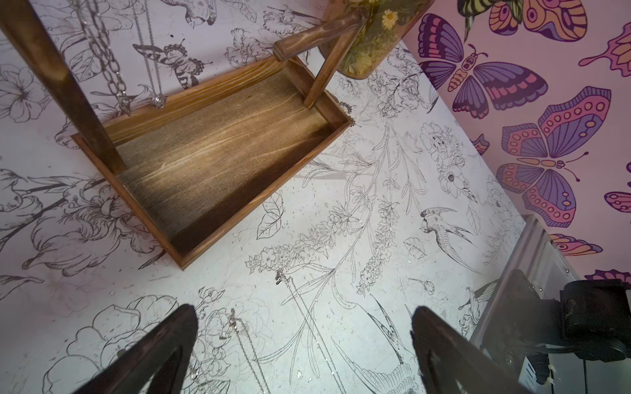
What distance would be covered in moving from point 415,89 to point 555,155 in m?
0.341

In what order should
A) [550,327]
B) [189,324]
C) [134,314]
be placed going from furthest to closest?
[550,327] → [134,314] → [189,324]

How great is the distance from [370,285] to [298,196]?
0.157 metres

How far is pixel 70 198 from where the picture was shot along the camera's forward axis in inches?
8.37

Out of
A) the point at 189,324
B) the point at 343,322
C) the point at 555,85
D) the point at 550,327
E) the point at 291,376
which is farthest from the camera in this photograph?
the point at 555,85

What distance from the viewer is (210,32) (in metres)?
0.350

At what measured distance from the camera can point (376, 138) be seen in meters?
0.426

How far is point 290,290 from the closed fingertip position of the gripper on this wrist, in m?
0.183

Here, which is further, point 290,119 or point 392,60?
point 392,60

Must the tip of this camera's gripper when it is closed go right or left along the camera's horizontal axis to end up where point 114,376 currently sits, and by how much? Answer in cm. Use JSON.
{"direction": "left", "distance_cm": 4.9}

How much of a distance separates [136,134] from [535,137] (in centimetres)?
77.6

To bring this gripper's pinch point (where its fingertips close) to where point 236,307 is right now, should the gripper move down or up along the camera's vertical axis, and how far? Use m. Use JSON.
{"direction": "down", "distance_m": 0.065}

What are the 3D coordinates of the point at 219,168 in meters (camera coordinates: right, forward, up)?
(-0.108, 0.279, 0.029)

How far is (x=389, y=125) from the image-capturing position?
1.501 feet

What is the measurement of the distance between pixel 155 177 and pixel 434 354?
0.916 feet

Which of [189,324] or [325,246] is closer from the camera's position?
[189,324]

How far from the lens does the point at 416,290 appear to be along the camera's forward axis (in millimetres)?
342

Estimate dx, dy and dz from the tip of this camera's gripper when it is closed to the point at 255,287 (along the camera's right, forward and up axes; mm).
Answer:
(-57, 157, -50)

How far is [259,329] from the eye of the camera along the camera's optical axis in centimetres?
24.0

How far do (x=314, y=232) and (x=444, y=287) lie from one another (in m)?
0.247

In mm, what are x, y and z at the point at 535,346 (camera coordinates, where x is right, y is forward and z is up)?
(379, 363, -237)

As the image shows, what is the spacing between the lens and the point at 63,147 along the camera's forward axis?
0.223 metres

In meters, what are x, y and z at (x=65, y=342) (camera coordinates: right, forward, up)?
(-0.197, 0.181, -0.116)

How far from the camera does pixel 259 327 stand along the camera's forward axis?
0.790 feet

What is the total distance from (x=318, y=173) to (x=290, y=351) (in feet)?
0.718

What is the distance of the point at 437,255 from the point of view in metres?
0.387
